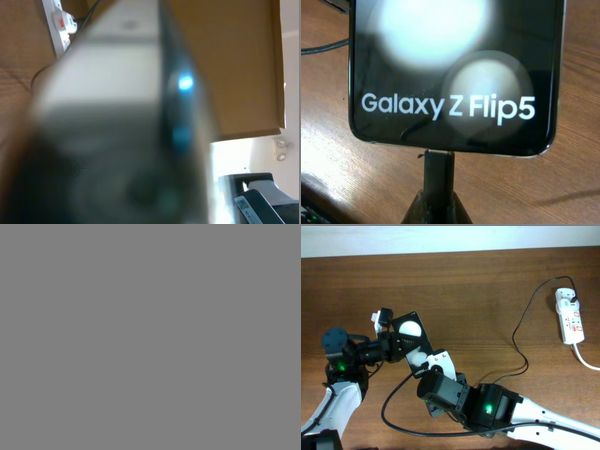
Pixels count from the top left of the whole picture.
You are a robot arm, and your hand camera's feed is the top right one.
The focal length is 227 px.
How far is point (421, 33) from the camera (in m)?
0.073
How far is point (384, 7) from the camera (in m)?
0.075
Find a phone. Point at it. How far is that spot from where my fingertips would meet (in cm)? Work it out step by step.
Where the fingertips would meet: pixel (440, 201), depth ≈ 9.5 cm
Phone: pixel (450, 64), depth ≈ 7.2 cm
Ahead = object depth - fingertip depth = 7.2 - 9.5 = -2.3 cm
Right of the fingertips ≈ 0.3 cm
Down from the fingertips ≈ -5.2 cm
Straight-line distance = √(ahead² + right² + down²) = √((-2.3)² + 0.3² + (-5.2)²) = 5.7 cm
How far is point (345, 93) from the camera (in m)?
0.367
